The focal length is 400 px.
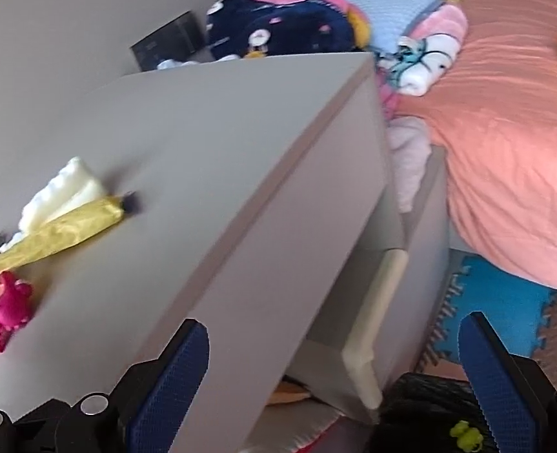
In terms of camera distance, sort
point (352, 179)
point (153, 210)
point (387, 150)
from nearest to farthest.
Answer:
point (153, 210) → point (352, 179) → point (387, 150)

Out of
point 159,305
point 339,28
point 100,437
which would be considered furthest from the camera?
point 339,28

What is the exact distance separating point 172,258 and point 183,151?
0.133 m

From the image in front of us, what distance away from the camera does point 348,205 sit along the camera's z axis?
40.3 cm

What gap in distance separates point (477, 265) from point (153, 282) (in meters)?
0.963

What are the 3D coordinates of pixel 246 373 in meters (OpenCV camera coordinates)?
(-0.028, 0.117, 0.302)

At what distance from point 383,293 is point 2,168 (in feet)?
2.067

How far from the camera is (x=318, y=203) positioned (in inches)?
13.82

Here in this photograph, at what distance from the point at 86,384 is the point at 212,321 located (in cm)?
9.4

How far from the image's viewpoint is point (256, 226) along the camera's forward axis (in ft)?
0.917

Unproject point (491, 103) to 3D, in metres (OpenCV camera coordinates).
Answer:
(0.429, -0.254, 0.698)

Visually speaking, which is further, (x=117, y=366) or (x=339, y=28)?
(x=339, y=28)

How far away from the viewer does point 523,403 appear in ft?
0.216

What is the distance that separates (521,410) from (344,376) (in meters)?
0.543

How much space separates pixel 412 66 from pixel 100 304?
76.6 cm

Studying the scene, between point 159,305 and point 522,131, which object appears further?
point 522,131

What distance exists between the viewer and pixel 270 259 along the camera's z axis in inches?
11.95

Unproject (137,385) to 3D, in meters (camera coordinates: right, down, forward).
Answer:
(-0.034, 0.037, 0.084)

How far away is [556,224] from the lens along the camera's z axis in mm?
666

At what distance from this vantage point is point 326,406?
816 mm

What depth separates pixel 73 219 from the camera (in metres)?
0.285

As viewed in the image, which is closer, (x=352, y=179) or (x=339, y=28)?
(x=352, y=179)

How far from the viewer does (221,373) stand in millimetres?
274
